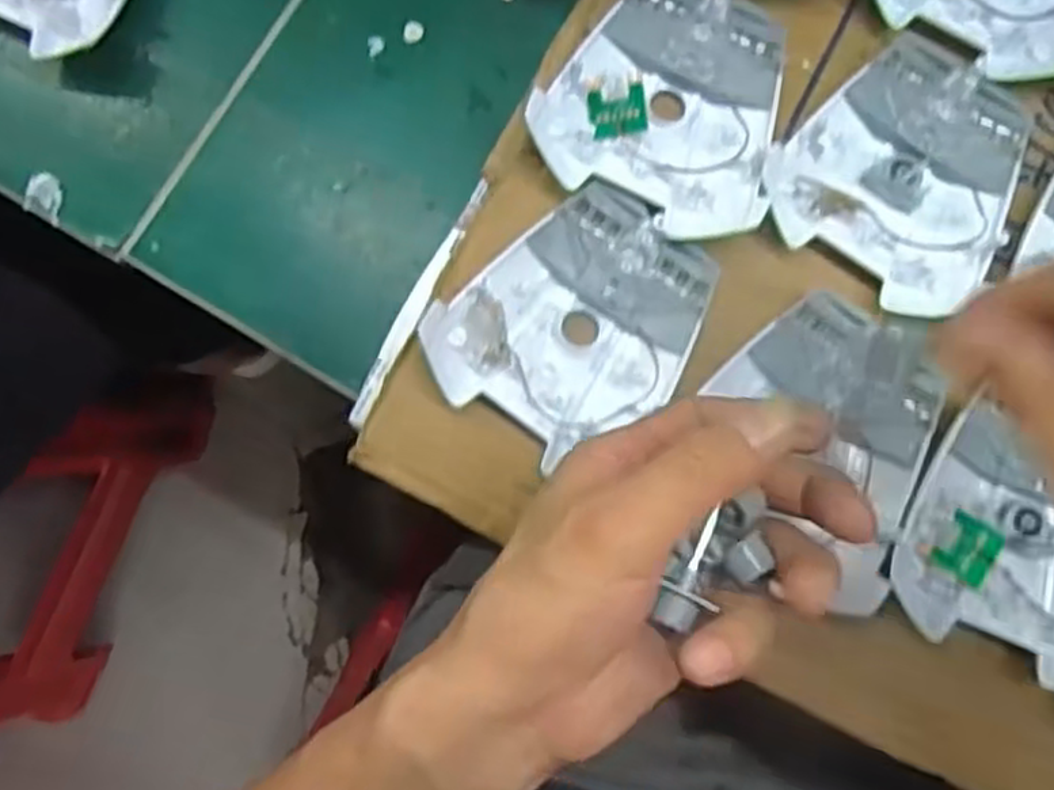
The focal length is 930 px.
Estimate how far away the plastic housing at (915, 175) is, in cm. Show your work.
Endpoints: (1013, 96), (877, 302)
Actual span ~ 10.4 cm
Span in the image = sqrt((1013 - 877)**2 + (302 - 96)**2) = 247 px
Depth = focal length * actual span / span in the image = 930 * 10.4 / 247 = 39.2 cm
